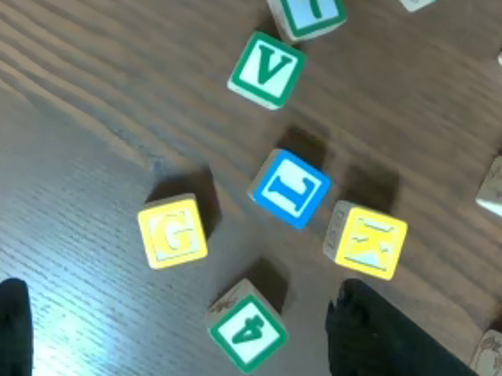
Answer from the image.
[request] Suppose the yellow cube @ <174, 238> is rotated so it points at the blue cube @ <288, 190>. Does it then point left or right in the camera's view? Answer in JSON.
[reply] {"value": "right"}
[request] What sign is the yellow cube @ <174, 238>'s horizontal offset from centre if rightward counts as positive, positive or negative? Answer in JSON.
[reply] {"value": "negative"}
